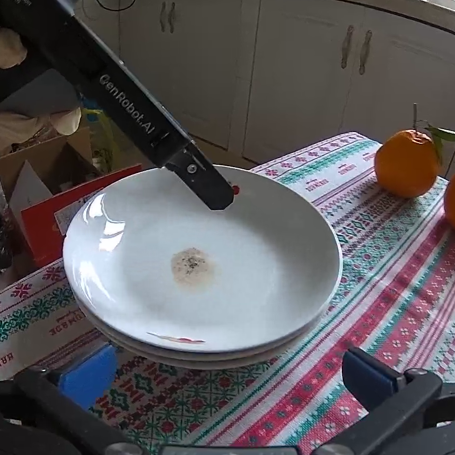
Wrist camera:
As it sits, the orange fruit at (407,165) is 7 cm tall.
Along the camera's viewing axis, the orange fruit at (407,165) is 35 cm out.
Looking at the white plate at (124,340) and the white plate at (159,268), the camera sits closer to the white plate at (124,340).
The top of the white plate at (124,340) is 4 cm above the table.
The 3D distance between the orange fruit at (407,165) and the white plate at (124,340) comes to 34 cm.
